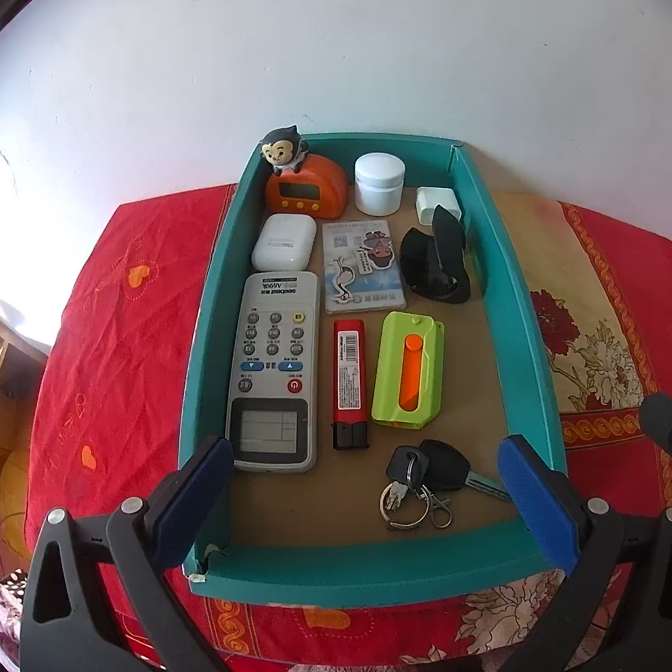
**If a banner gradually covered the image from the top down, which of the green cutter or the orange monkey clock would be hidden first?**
the orange monkey clock

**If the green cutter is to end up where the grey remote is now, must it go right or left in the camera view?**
left

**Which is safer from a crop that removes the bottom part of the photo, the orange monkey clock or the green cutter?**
the orange monkey clock

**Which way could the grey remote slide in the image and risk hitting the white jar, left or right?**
right

